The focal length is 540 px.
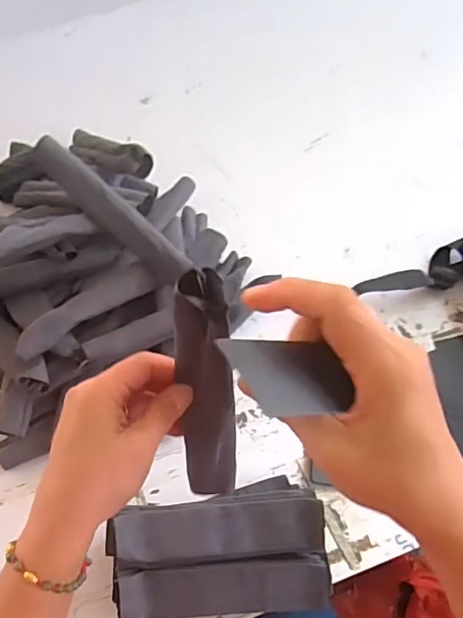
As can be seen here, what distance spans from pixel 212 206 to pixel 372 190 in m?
0.21

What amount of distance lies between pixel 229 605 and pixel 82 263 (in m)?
0.37

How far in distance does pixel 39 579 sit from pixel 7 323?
0.36 m

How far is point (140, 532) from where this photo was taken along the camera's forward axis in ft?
1.44

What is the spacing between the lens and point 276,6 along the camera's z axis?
37.63 inches

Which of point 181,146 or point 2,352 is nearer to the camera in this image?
point 2,352

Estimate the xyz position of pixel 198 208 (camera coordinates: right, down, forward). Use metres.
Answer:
(-0.047, -0.111, 0.745)

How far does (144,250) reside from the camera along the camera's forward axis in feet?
1.89

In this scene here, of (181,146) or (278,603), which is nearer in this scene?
(278,603)

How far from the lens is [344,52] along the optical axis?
938 millimetres

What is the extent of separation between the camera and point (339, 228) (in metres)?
0.76

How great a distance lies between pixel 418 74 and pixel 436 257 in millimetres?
323

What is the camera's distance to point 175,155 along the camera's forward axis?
808mm

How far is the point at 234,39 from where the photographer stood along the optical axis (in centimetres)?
92.9

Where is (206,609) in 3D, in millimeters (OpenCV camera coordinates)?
(-22, 272, 440)

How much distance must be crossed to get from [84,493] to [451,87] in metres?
0.82

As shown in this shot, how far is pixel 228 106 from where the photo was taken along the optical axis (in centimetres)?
85.2

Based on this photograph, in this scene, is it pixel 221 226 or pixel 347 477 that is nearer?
pixel 347 477

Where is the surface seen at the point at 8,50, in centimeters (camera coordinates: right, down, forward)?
(-34.1, -36.0, 91.7)

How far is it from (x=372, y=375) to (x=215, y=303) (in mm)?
97

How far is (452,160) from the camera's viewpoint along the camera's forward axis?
829 millimetres

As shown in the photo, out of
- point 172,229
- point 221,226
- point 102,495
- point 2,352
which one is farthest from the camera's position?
point 221,226

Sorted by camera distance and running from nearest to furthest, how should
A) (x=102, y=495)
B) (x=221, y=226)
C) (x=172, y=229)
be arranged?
(x=102, y=495) < (x=172, y=229) < (x=221, y=226)
